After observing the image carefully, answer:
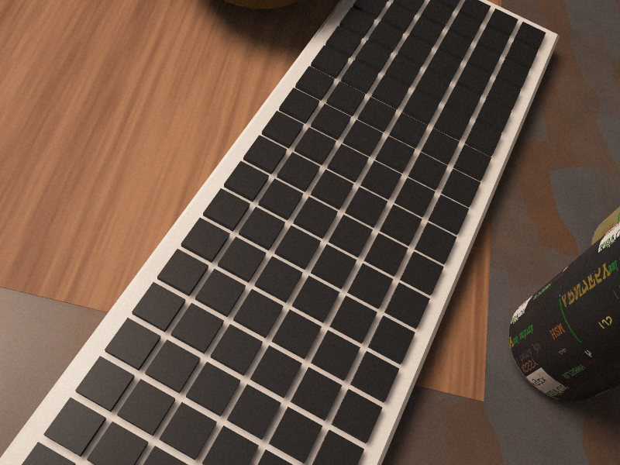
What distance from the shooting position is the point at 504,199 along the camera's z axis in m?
0.354

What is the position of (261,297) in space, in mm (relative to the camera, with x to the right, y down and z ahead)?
(-21, 28, 282)

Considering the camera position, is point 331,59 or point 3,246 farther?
point 331,59

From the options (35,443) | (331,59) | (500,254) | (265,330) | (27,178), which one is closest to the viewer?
(35,443)

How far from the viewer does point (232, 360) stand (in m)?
0.266

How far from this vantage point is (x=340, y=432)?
262 millimetres

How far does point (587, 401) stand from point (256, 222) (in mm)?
178

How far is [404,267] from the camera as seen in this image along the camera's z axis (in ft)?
1.001

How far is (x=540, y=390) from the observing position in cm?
29.8

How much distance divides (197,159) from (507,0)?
25.1cm

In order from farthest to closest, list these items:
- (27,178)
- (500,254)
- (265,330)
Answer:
(500,254)
(27,178)
(265,330)

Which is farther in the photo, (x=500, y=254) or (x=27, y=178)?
(x=500, y=254)

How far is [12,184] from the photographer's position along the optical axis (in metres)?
0.306

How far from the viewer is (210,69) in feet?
1.188

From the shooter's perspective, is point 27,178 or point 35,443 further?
point 27,178

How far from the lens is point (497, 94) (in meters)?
0.368

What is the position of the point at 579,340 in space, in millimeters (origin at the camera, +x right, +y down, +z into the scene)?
(108, 43, 258)

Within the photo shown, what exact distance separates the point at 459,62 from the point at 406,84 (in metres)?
0.039

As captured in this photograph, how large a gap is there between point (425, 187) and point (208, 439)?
162 mm

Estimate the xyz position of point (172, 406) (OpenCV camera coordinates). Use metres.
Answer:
(-0.055, 0.069, 0.256)

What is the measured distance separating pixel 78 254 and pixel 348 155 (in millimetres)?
139

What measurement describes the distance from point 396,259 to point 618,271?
3.98 inches

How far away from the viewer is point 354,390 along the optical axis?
27.2cm
